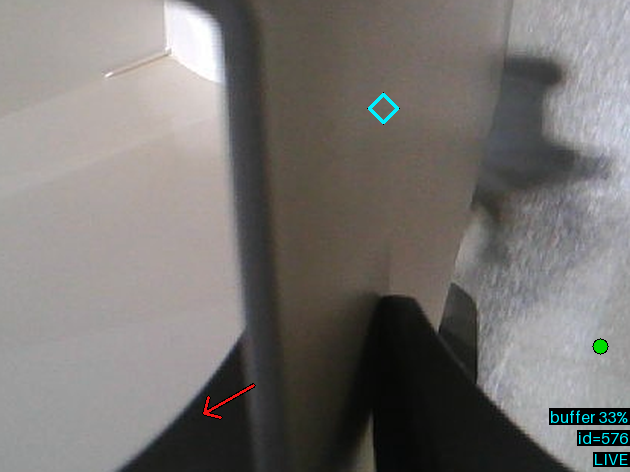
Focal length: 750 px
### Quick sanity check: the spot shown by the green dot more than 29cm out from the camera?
yes

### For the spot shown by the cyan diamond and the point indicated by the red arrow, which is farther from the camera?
spot shown by the cyan diamond

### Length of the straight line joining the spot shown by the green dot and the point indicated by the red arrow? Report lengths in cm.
67.5

